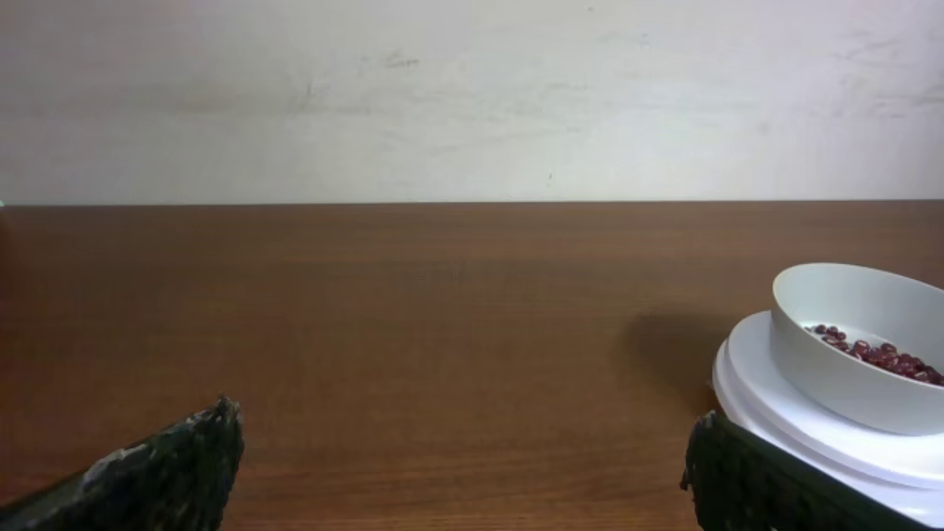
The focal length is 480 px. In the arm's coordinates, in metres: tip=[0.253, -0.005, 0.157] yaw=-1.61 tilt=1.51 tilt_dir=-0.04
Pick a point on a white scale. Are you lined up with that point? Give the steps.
White scale: at (887, 463)
Spot straight below the gripper: below the image
Error right in the image: about 0.219 m
Error up in the image: about 0.101 m
Image right, in the arm's axes = (cos(yaw), sin(yaw)) = (cos(-1.61), sin(-1.61)) = (-0.039, -0.999)
Image up, in the arm's axes = (-sin(yaw), cos(yaw)) = (0.999, -0.039)
Move = error right * image right + error up * image up = 0.219 * (-0.039, -0.999) + 0.101 * (0.999, -0.039) = (0.092, -0.223) m
Goal = tip + move = (0.253, -0.005) + (0.092, -0.223) = (0.345, -0.228) m
Distance to move = sqrt(0.092^2 + (-0.223)^2) = 0.241 m
Lined up (within 0.02 m)? 0.241 >= 0.02, so no
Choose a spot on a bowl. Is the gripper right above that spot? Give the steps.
Bowl: at (882, 307)
Spot straight below the gripper: below the image
Error right in the image: about 0.275 m
Error up in the image: about 0.198 m
Image right, in the arm's axes = (cos(yaw), sin(yaw)) = (cos(-1.61), sin(-1.61)) = (-0.039, -0.999)
Image up, in the arm's axes = (-sin(yaw), cos(yaw)) = (0.999, -0.039)
Move = error right * image right + error up * image up = 0.275 * (-0.039, -0.999) + 0.198 * (0.999, -0.039) = (0.187, -0.282) m
Goal = tip + move = (0.253, -0.005) + (0.187, -0.282) = (0.440, -0.287) m
Distance to move = sqrt(0.187^2 + (-0.282)^2) = 0.338 m
Lined up (within 0.02 m)? 0.338 >= 0.02, so no
